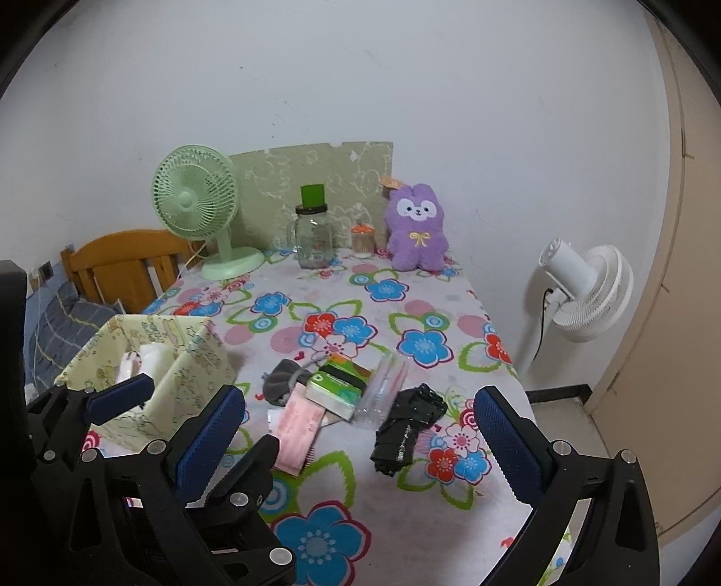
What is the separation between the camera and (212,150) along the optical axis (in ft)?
1.392

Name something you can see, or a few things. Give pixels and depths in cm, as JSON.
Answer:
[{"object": "purple plush bunny", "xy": [417, 226], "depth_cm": 57.5}, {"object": "black folded cloth", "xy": [408, 424], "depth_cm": 24.2}, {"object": "pink packet", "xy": [298, 419], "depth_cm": 25.8}, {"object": "green tissue pack", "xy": [338, 383], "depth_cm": 27.5}, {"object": "grey pouch", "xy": [282, 381], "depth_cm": 29.4}, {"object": "white fan", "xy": [586, 293], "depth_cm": 52.6}]

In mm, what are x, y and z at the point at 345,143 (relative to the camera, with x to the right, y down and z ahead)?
(-32, -405, 593)

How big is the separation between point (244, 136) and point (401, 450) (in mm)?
760

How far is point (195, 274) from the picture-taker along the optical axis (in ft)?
2.082

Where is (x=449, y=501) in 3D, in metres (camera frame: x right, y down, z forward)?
(0.083, 0.175, 0.198)

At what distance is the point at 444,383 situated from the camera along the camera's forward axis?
324 mm

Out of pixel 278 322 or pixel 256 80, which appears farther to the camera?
pixel 256 80

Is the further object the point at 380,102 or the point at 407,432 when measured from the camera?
the point at 380,102

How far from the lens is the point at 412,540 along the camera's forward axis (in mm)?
169

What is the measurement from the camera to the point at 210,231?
0.524 m

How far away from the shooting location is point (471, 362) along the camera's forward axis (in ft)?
1.160

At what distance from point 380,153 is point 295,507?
0.698 metres

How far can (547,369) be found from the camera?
948 millimetres

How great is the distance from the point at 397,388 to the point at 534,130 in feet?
2.397

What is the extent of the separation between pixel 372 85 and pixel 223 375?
0.677 metres

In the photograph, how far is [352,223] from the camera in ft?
2.317

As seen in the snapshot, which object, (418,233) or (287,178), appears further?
(287,178)
